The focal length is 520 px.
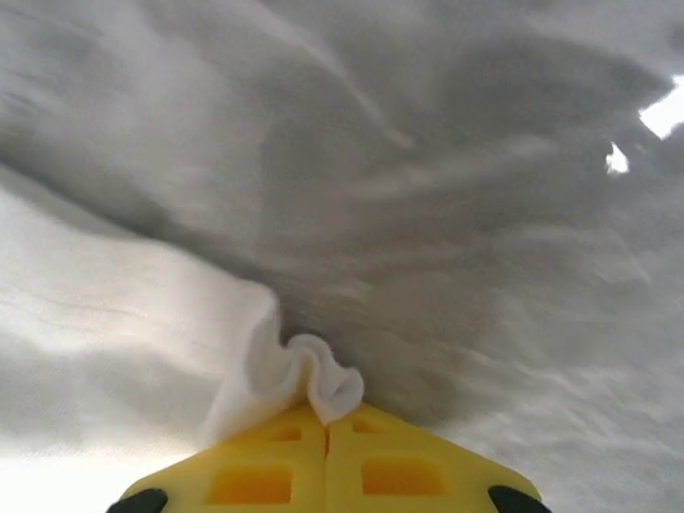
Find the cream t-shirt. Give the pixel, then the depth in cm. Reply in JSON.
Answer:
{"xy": [38, 339], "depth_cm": 9.0}

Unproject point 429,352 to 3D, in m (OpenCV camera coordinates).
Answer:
(0.014, 0.015, 0.085)

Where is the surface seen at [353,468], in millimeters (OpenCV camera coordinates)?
(1, 28, 70)

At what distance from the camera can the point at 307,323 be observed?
3.37 inches

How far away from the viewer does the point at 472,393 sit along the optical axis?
0.089 meters

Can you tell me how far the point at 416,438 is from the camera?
0.078 meters

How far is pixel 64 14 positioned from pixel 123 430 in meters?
0.074

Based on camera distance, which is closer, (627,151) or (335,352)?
(627,151)

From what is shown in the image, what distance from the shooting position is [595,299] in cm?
7.6

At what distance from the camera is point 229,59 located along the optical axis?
0.064 metres

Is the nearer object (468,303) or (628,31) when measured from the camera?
(628,31)

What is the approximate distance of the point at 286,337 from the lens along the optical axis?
8.7 cm

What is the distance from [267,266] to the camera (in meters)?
0.080

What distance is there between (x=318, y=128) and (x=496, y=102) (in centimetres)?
2.2

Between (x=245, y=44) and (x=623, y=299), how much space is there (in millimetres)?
62

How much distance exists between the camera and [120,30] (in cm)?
6.3

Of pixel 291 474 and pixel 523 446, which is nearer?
pixel 291 474

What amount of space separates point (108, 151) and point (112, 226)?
12 mm
